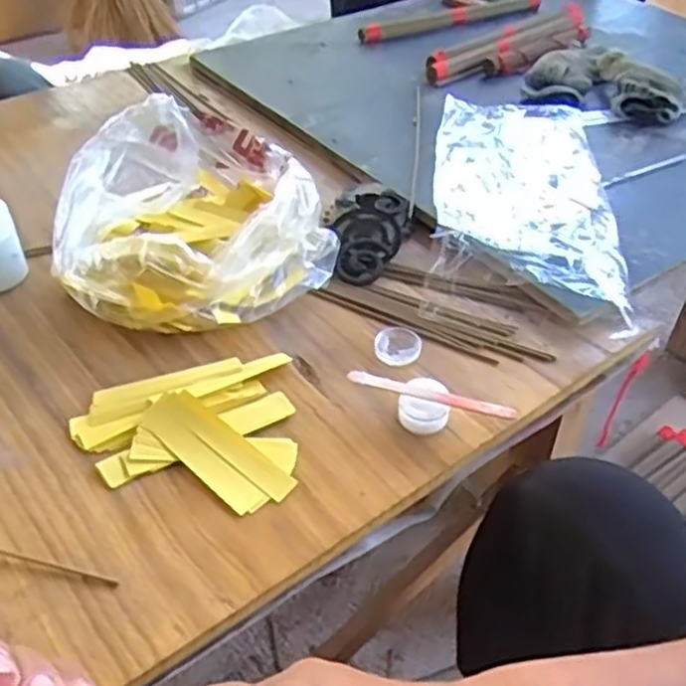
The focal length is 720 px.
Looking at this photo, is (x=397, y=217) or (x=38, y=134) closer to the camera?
(x=397, y=217)

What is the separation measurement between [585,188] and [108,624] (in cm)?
56.3

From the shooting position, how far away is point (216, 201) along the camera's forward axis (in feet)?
2.379

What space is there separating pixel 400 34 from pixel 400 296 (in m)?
0.543

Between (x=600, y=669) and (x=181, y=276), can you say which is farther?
(x=181, y=276)

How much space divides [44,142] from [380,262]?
0.445 meters

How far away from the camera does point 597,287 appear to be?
1.986 feet

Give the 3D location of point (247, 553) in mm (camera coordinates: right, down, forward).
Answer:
(-60, 132, 455)

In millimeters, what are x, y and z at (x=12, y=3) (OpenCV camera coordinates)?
(-932, -957, 2043)

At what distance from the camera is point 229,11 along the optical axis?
89.20 inches

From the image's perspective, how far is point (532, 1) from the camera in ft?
3.606

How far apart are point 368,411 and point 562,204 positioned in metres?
0.285

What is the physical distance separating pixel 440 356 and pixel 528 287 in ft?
0.349

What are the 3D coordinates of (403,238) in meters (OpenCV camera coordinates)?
(0.057, -0.100, 0.689)

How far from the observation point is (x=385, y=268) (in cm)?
65.7

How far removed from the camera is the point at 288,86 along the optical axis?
3.025 ft

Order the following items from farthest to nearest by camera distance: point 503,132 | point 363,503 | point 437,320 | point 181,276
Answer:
point 503,132 → point 437,320 → point 181,276 → point 363,503

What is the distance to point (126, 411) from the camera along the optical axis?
1.739 ft

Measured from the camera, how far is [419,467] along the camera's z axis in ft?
1.653

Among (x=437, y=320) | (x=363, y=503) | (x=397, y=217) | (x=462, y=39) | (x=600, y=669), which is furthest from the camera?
(x=462, y=39)

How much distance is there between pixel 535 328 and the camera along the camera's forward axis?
0.604 metres

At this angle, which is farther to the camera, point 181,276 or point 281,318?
point 281,318

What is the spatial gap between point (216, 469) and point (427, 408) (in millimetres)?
154
